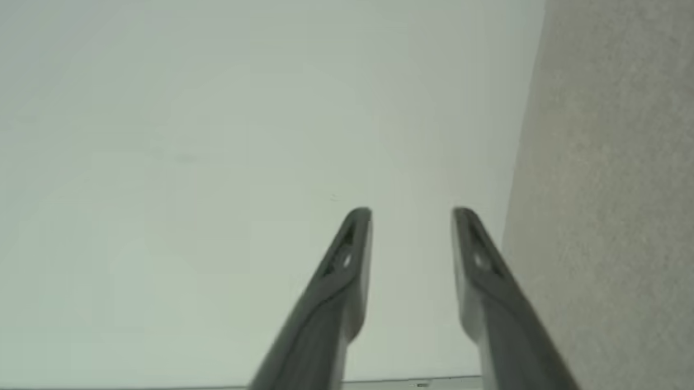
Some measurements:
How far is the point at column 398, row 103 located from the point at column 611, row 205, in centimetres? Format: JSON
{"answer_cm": 44.9}
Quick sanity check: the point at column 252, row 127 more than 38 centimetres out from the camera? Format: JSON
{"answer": true}
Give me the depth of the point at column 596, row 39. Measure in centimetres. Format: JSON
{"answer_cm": 20.2}
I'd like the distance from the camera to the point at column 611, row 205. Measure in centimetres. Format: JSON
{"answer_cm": 19.4}
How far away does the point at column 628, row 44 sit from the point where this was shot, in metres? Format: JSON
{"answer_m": 0.175}
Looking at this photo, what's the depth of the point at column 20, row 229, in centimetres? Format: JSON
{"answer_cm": 73.5}
